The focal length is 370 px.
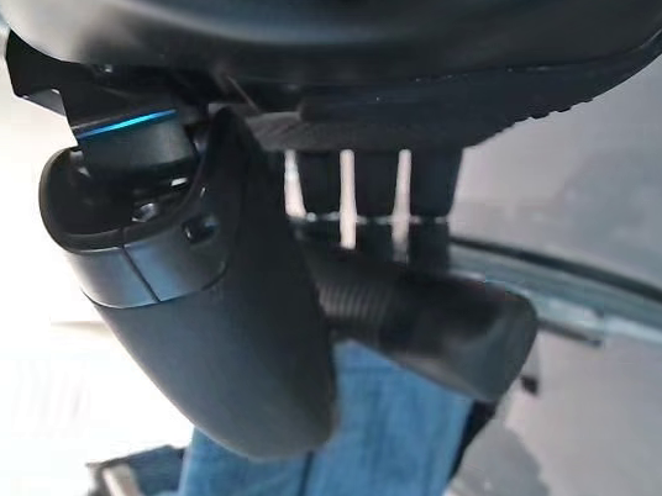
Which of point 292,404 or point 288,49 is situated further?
point 292,404

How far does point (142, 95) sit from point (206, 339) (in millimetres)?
46

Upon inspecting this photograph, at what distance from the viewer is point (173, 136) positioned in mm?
66

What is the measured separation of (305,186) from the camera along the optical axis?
13.5 centimetres

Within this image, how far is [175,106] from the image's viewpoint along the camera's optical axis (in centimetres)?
6.5

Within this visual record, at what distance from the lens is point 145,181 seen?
6.8cm

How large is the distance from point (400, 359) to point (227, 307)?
0.052m

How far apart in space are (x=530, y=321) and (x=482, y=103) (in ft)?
0.183

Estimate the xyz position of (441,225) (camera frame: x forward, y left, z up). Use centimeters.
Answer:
(14.2, -4.2, 0.8)

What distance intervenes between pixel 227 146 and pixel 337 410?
0.078m

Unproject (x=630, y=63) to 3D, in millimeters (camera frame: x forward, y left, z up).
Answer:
(67, -52, 32)

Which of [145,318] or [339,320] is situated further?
[339,320]

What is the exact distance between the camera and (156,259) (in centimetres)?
6.4

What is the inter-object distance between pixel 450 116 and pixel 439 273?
0.042m

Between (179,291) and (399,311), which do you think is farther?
(399,311)

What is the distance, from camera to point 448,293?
9.5 centimetres

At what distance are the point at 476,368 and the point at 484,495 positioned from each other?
2.881ft

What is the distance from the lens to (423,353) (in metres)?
0.094

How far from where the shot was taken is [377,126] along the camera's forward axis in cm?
8.8

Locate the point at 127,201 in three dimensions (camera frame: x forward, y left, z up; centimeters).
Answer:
(6.7, 3.6, 0.8)

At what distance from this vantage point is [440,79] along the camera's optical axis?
67mm
